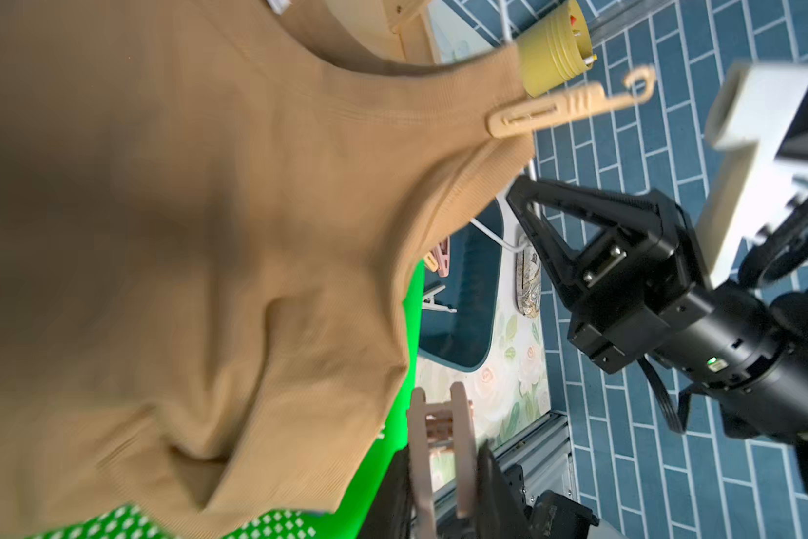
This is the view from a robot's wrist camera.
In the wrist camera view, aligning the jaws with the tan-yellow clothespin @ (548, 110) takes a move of 0.05 m to the right and 0.08 m up.
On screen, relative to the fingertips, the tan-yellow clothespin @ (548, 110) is higher.
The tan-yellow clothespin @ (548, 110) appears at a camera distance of 0.16 m.
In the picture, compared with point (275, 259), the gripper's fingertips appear lower.
